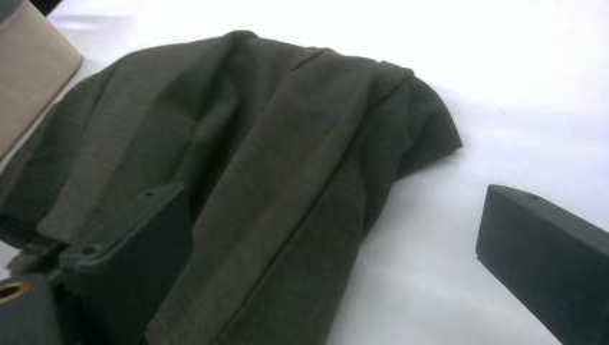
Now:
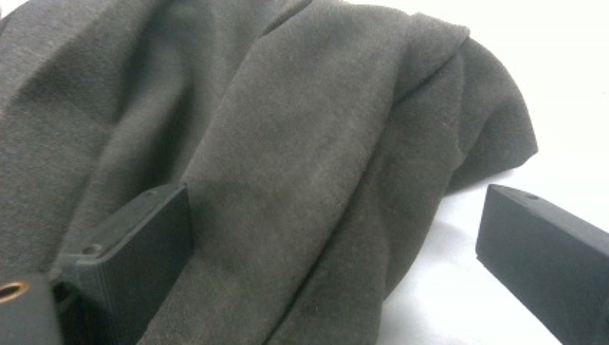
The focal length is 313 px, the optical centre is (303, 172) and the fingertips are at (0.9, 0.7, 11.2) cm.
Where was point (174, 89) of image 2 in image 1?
[232, 105]
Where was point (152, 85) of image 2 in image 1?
[220, 101]
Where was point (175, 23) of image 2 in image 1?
[234, 66]
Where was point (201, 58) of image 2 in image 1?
[248, 87]
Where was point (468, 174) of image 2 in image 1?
[417, 159]
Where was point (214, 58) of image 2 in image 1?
[257, 87]
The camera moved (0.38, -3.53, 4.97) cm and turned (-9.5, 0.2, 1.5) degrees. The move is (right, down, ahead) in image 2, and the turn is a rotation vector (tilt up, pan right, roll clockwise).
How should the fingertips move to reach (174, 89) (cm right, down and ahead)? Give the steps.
Match in image 1: (232, 105)
Lens distortion: small
Corrected for the turn = (232, 105) rotated by (9.5, -0.2, -1.5) degrees = (225, 50)
Disparity in x = 225 - 174 = 51 px
Pixels from centre = 225 - 303 = -78 px
Depth = (focal length × move right - pixels from centre × move ahead) / disparity = (313 × 0.38 - (-78) × 4.97) / 51 = (118.94 - (-387.66)) / 51 = 506.6 / 51 = 9.9 cm
Right of the camera = (x - centre x) × depth / focal length = (174 - 303) × 9.9 / 313 = -4.1 cm
Down from the camera = (y - centre y) × depth / focal length = (89 - 172) × 9.9 / 313 = -2.6 cm
Offset = (right, down, depth) - fingertips = (-4.1, -2.6, 9.9) - (0.9, 0.7, 11.2) = (-5.0, -3.3, -1.3) cm
Between the fingers? no
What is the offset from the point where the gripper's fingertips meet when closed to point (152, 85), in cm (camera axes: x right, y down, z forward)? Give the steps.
Match in image 1: (220, 101)
Lens distortion: small
Corrected for the turn = (220, 101) rotated by (9.5, -0.2, -1.5) degrees = (212, 46)
Disparity in x = 212 - 152 = 60 px
Pixels from centre = 212 - 303 = -91 px
Depth = (focal length × move right - pixels from centre × move ahead) / disparity = (313 × 0.38 - (-91) × 4.97) / 60 = (118.94 - (-452.27)) / 60 = 571.21 / 60 = 9.5 cm
Right of the camera = (x - centre x) × depth / focal length = (152 - 303) × 9.5 / 313 = -4.6 cm
Down from the camera = (y - centre y) × depth / focal length = (85 - 172) × 9.5 / 313 = -2.6 cm
Offset = (right, down, depth) - fingertips = (-4.6, -2.6, 9.5) - (0.9, 0.7, 11.2) = (-5.5, -3.3, -1.7) cm
Between the fingers? no
